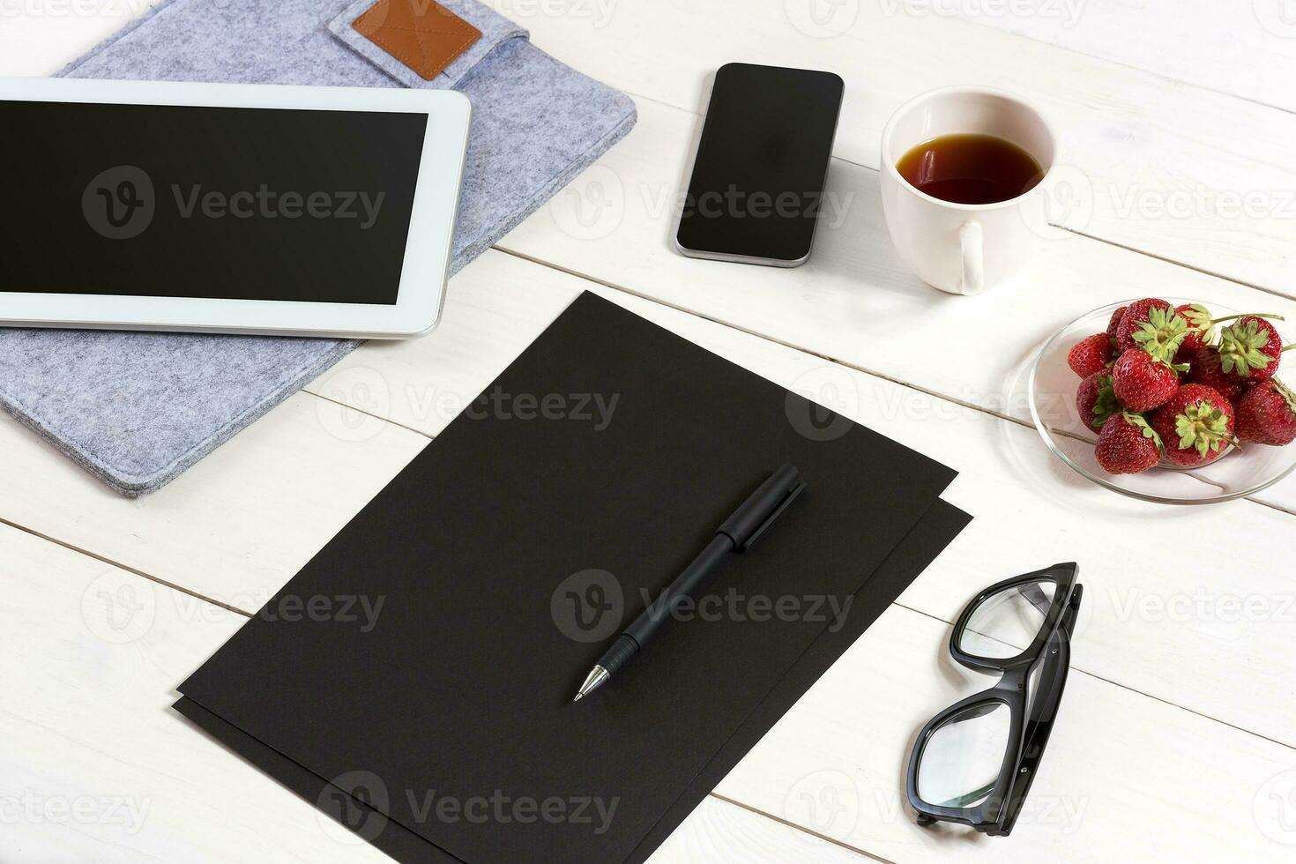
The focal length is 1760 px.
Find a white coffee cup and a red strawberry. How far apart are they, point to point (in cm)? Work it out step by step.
White coffee cup: at (964, 227), depth ≈ 75.2 cm
Red strawberry: at (1194, 425), depth ≈ 71.6 cm
Difference across the image ≈ 12.2 cm
Depth difference = 75.2 - 71.6 = 3.6 cm
Distance = √(difference across the image² + depth difference²) = √(12.2² + 3.6²) = 12.7 cm
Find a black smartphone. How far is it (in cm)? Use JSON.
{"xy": [761, 165], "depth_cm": 84.5}
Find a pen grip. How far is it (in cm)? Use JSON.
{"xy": [681, 590], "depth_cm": 72.8}
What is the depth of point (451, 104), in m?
0.852
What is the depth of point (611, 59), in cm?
91.0
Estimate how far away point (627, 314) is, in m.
0.820
